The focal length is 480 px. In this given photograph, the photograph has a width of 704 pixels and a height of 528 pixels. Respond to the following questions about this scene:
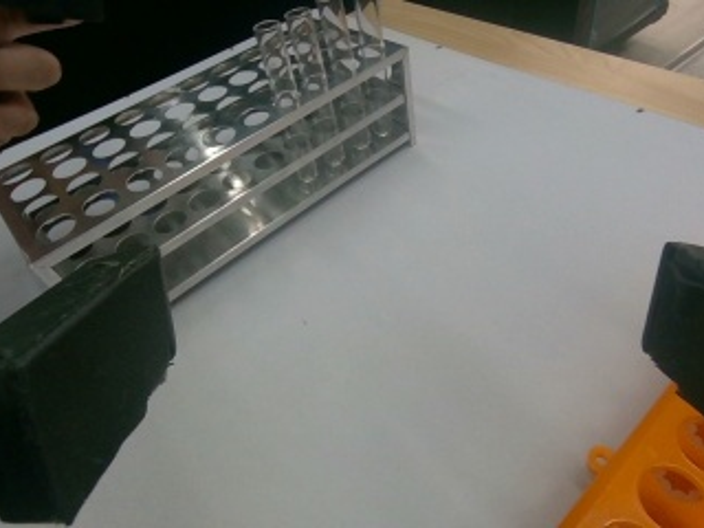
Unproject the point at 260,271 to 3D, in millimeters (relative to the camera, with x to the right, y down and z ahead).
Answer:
(-55, 5, 295)

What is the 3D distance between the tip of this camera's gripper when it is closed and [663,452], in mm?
101

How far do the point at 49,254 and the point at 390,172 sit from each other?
21.0 cm

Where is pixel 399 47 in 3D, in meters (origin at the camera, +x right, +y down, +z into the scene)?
(0.031, -0.139, 0.304)

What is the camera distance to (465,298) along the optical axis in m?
0.255

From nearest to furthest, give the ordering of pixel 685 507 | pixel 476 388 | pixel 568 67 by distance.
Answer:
pixel 685 507, pixel 476 388, pixel 568 67

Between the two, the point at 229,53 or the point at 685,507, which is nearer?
the point at 685,507

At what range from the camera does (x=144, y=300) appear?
7.9 cm

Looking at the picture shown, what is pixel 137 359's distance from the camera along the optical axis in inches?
3.02

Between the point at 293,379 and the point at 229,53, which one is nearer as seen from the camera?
the point at 293,379

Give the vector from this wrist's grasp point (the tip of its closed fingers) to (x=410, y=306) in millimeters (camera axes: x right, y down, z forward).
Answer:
(18, 17, 146)

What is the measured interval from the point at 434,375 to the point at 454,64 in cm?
31.3

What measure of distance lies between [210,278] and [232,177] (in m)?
0.064

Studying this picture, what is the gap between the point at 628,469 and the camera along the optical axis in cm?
14.1

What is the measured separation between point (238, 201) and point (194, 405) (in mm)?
114

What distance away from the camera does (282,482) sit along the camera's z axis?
207mm

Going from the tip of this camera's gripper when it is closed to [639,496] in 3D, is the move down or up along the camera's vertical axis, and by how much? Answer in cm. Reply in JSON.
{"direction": "down", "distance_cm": 6.2}

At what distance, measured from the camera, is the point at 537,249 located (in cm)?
26.8

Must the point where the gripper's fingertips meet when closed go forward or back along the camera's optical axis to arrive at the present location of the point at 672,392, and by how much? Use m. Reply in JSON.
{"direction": "forward", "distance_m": 0.043}

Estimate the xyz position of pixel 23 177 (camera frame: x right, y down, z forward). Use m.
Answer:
(-0.185, -0.049, 0.277)

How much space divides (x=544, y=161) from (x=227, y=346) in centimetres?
23.5

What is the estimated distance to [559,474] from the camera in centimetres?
18.8

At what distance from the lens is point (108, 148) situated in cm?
27.7

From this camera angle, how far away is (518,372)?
22.0 cm

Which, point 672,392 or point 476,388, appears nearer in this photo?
point 672,392

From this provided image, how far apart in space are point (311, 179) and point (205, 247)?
3.16 inches

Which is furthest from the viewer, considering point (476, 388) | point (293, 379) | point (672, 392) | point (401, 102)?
point (401, 102)
